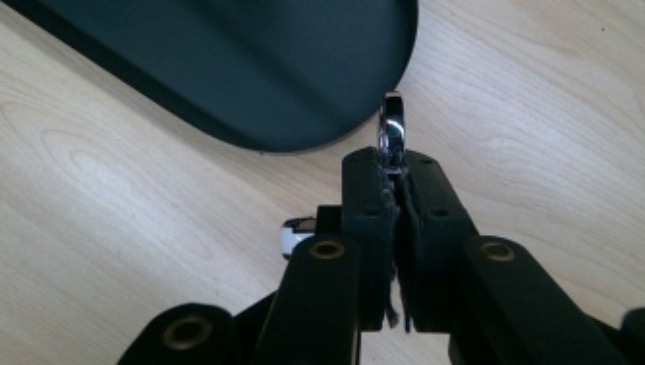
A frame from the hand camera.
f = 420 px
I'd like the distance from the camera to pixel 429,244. The camera is separated from pixel 429,244 by 7.8 centimetres.
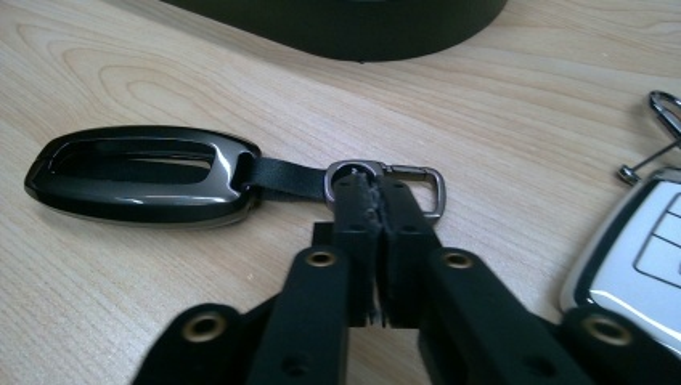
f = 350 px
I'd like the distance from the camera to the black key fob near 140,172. The camera is separated from the black key fob near 140,172 by 12.3 centimetres.
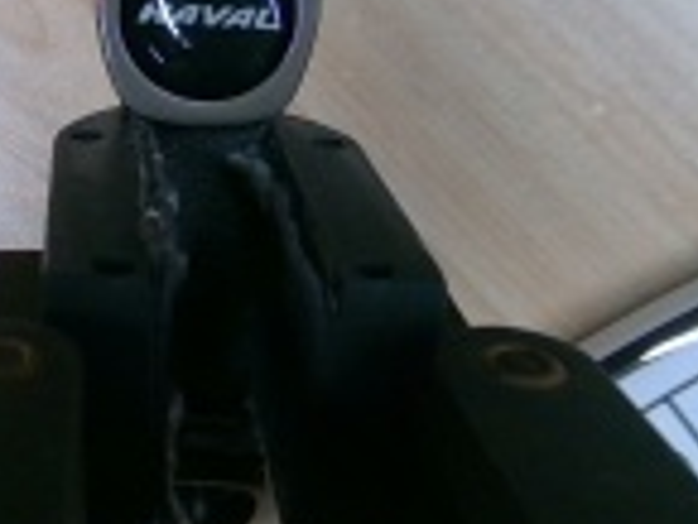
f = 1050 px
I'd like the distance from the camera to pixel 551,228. The camera is separated from pixel 551,228 by 18.9 centimetres.
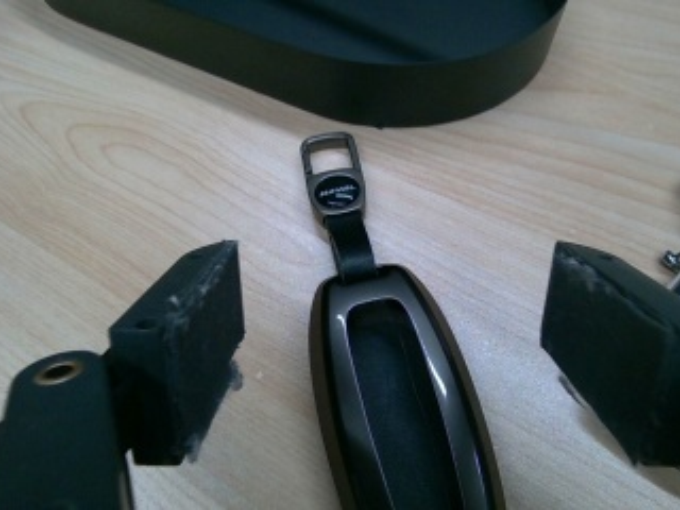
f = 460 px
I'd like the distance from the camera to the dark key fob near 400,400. The camera is separated from the dark key fob near 400,400 by 11.5 centimetres.
